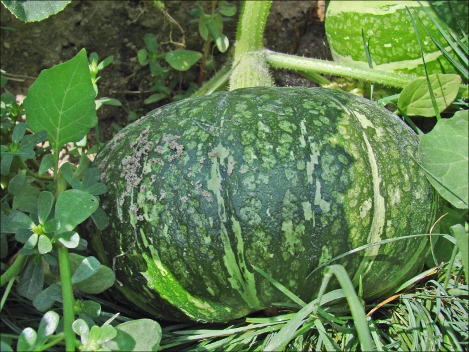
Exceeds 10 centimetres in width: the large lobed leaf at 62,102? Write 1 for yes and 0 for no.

0

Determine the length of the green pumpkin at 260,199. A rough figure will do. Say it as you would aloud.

Nineteen centimetres

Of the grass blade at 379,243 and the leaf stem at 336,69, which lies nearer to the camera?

The grass blade

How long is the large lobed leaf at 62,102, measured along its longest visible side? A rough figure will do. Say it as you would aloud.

Six centimetres

